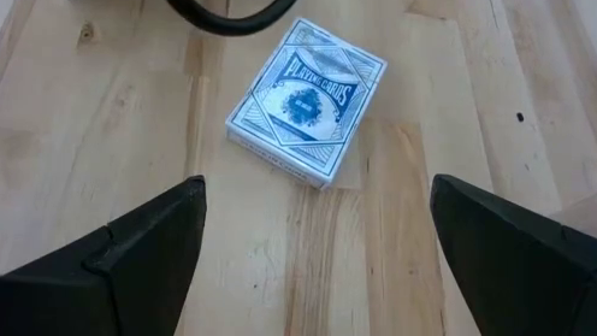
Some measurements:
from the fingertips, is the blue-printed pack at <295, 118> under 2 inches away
no

